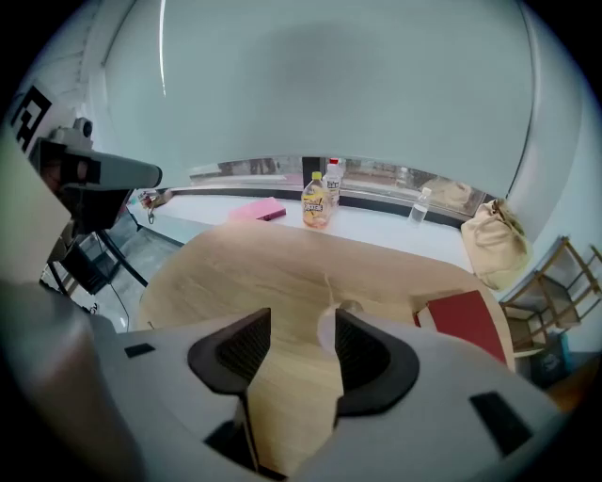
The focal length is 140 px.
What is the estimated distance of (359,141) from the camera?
40.0 centimetres

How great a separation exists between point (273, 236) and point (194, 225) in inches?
22.88

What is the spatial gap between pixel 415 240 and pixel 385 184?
356 mm

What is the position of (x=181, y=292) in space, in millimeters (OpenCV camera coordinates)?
(-297, 130, 272)

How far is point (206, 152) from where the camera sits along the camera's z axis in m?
0.595

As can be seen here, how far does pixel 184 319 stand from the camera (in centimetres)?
22.4

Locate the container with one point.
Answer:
[347,308]

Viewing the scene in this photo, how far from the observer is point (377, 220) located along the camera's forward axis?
547mm

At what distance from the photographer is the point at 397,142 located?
359 mm

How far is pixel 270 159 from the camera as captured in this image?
0.761 m

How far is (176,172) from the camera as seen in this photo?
30.36 inches

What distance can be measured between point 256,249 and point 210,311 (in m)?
0.188

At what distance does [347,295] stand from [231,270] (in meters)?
0.272

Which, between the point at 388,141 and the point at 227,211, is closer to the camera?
the point at 388,141

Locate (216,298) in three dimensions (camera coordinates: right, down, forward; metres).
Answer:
(-0.185, 0.129, 0.267)

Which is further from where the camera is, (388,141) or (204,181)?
(204,181)

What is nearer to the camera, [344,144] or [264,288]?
[264,288]

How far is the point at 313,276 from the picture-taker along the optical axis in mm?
303
